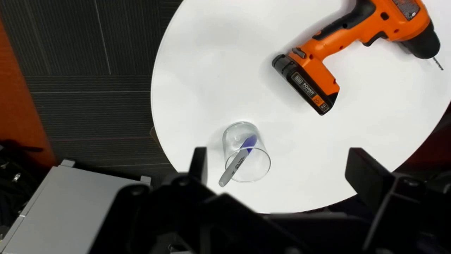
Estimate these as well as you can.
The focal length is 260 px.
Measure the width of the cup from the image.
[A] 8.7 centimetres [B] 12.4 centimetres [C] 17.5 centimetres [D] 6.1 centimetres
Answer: [A]
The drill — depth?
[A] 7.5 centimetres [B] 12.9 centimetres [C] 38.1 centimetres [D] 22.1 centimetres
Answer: [C]
